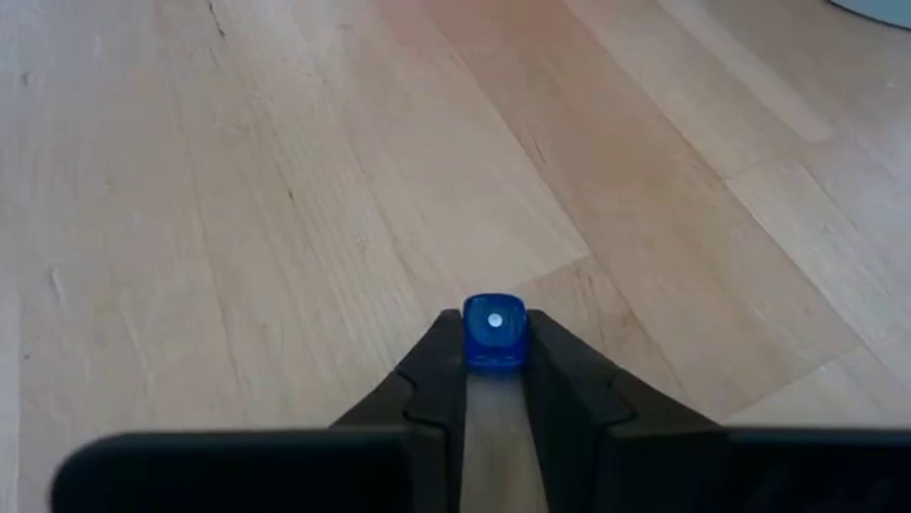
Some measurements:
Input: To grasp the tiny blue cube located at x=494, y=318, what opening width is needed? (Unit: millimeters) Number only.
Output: 13
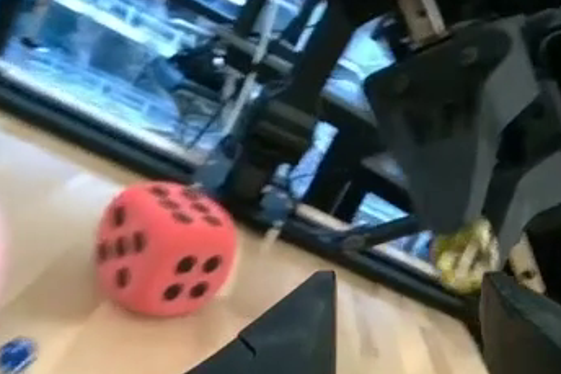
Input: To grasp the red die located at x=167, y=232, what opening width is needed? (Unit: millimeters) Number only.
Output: 110
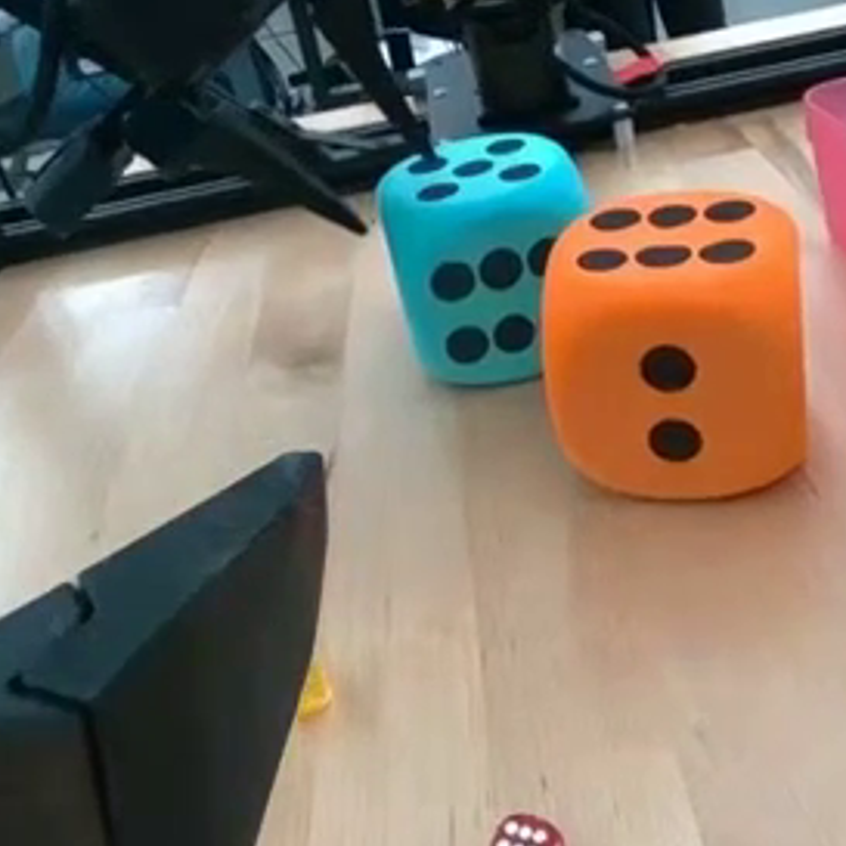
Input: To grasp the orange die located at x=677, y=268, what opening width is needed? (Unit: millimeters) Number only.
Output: 78
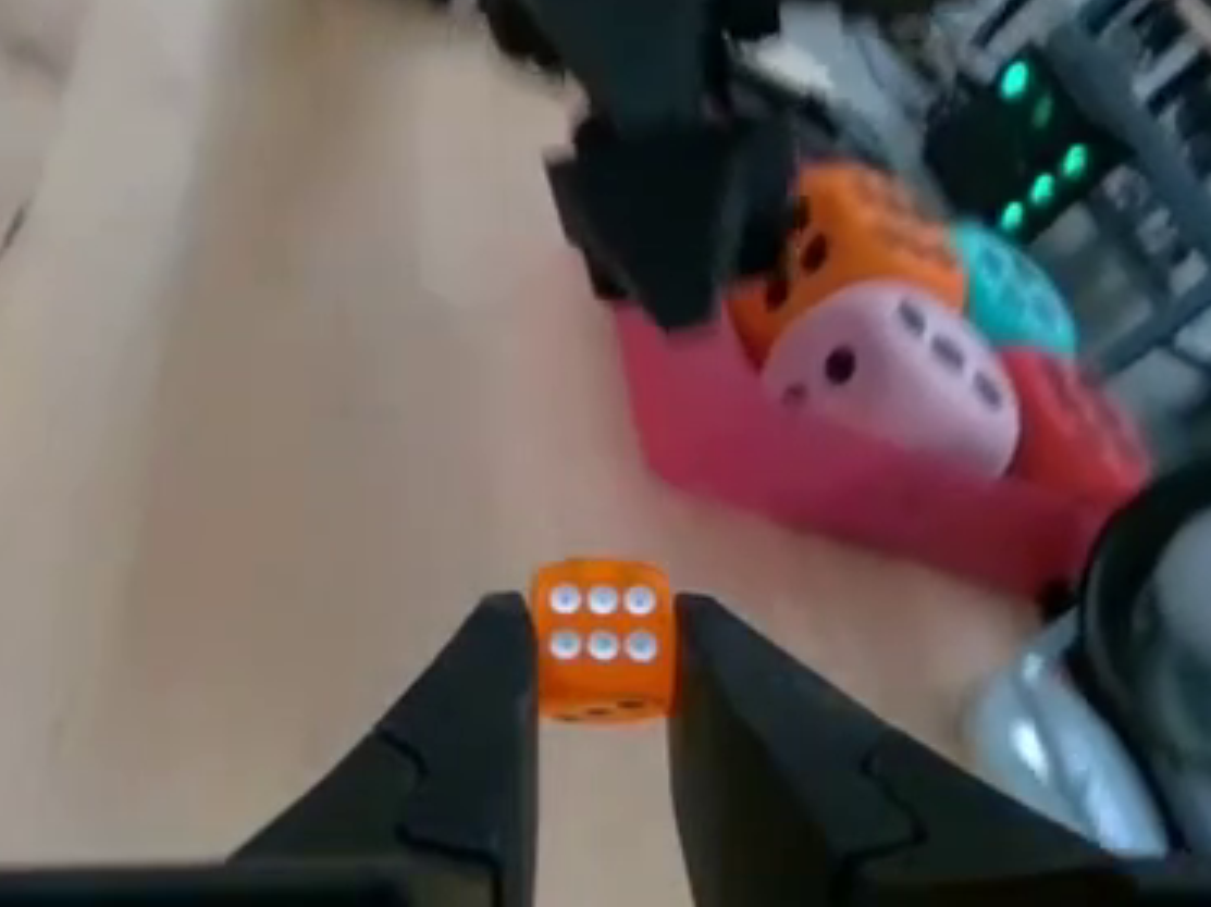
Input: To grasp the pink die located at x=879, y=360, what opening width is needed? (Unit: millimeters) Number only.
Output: 97
